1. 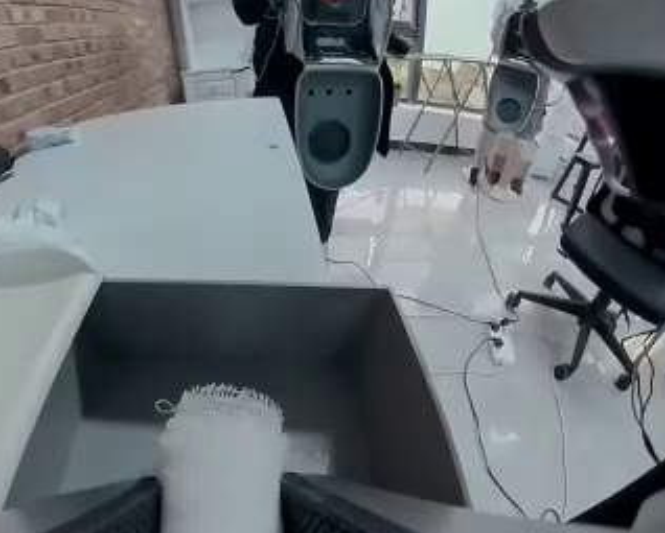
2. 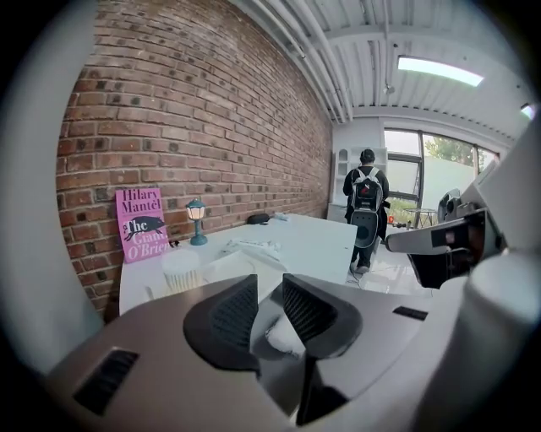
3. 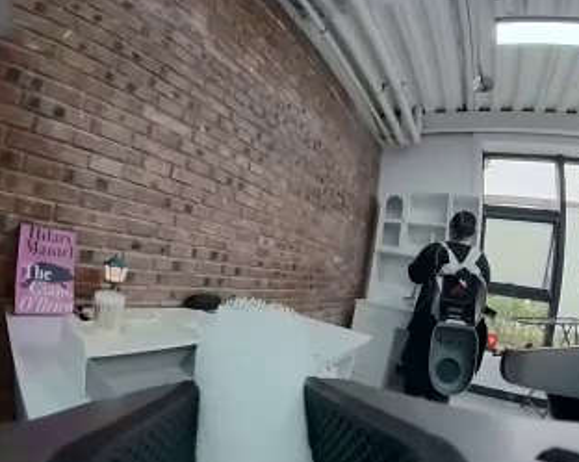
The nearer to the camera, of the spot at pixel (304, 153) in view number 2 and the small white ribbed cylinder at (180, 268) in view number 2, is the small white ribbed cylinder at (180, 268) in view number 2.
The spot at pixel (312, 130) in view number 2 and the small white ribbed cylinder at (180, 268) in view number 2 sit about 76.7 in from each other.
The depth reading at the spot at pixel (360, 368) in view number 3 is 93.8 in.
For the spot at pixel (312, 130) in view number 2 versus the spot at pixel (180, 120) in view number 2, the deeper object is the spot at pixel (312, 130) in view number 2.
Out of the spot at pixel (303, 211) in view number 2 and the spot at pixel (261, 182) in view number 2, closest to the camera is the spot at pixel (261, 182) in view number 2.
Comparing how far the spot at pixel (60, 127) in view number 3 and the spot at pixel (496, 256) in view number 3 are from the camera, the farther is the spot at pixel (496, 256) in view number 3.
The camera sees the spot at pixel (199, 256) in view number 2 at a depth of 15.7 in.
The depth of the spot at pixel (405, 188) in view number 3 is 126.4 in.
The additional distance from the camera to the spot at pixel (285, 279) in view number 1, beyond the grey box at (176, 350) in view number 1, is 3.7 in.
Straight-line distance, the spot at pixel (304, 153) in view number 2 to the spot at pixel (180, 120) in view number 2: 51.2 in.
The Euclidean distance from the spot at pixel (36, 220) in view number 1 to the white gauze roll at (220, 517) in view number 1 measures 10.0 in.
